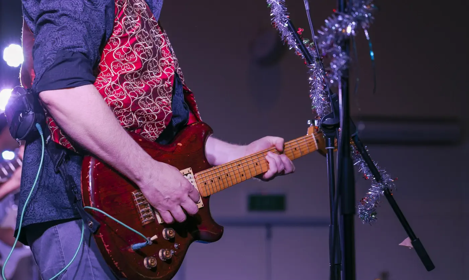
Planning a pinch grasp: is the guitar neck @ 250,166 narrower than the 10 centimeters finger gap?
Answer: Yes
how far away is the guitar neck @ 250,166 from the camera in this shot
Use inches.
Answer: 66.0 inches
